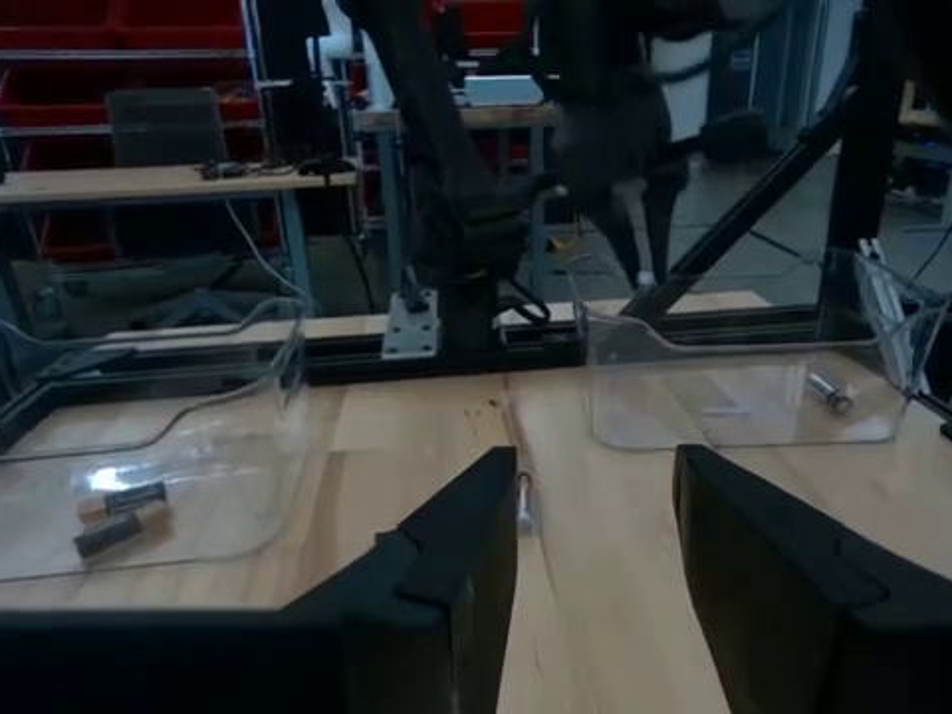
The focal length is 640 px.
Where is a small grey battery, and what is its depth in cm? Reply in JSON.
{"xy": [830, 393], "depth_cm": 45.7}
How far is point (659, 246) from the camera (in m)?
0.449
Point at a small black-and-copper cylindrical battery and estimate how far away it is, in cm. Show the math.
Position in the image: (145, 518)
Endpoints: (76, 548), (169, 509)
Span in the image = √((169 − 76)² + (548 − 509)²) = 101 px
Real span ≈ 5.6 cm
Depth = focal length × real span / span in the image = 640 × 5.6 / 101 = 35.5 cm
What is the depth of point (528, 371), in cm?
59.6
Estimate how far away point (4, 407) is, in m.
0.495
